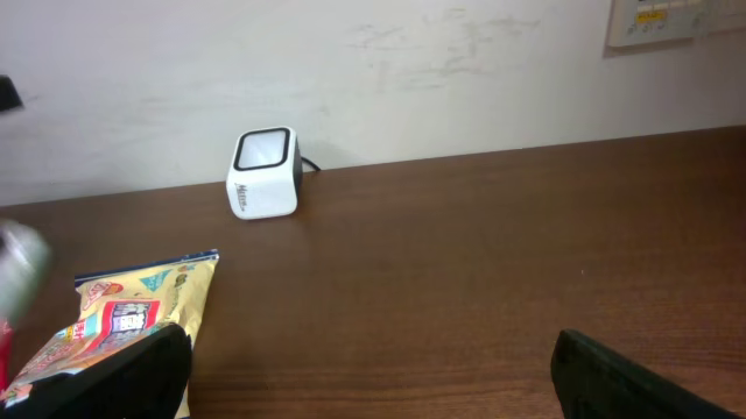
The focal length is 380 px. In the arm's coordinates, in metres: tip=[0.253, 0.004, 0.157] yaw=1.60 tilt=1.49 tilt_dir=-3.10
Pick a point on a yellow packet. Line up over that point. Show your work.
Yellow packet: at (138, 298)
Where the gripper would land: below the picture
Offset right in the picture ≈ -0.235 m
Offset up in the picture ≈ 0.194 m
Picture right, in the arm's axes = (cos(yaw), sin(yaw)) = (cos(1.60), sin(1.60)) = (-0.029, 1.000)
Picture up, in the arm's axes = (-sin(yaw), cos(yaw)) = (-1.000, -0.029)
Move = offset right × picture right + offset up × picture up = -0.235 × (-0.029, 1.000) + 0.194 × (-1.000, -0.029) = (-0.187, -0.241) m
Goal = tip + move = (0.253, 0.004) + (-0.187, -0.241) = (0.066, -0.237) m
Length of the move = √((-0.187)² + (-0.241)²) = 0.305 m
Lined up before the move (within 0.02 m)? 0.305 ≥ 0.02, so no
